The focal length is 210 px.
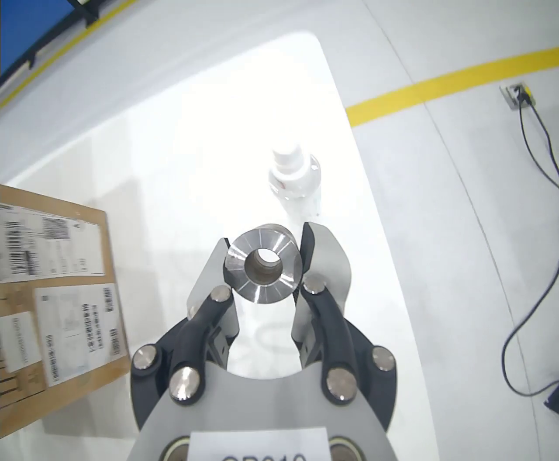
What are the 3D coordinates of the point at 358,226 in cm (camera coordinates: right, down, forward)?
(9.5, -0.6, 22.6)

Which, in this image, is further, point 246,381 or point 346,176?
point 346,176

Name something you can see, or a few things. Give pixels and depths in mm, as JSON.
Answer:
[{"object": "white printed label", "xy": [257, 443], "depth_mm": 49}, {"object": "white plastic bottle", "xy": [294, 173], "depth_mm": 134}]

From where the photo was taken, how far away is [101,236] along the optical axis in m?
0.287

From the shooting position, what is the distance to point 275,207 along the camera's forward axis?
9.82 inches

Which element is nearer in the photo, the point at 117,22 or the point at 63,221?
the point at 63,221

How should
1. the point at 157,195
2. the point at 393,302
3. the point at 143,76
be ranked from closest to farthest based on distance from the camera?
1. the point at 393,302
2. the point at 157,195
3. the point at 143,76

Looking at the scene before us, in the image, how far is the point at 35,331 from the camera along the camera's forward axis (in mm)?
181

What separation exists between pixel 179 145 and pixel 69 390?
11.75 inches

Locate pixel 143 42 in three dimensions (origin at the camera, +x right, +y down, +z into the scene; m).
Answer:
(-0.827, -1.263, 1.286)

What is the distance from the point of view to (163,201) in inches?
11.27

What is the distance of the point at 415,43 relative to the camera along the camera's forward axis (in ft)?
2.731

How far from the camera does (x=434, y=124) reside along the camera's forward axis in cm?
76.7

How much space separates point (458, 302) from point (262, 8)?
5.587ft

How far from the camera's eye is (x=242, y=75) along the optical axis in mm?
280

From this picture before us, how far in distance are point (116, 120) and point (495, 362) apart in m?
1.213

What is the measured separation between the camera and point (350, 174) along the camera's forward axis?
233 millimetres

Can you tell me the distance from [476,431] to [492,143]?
1020 mm
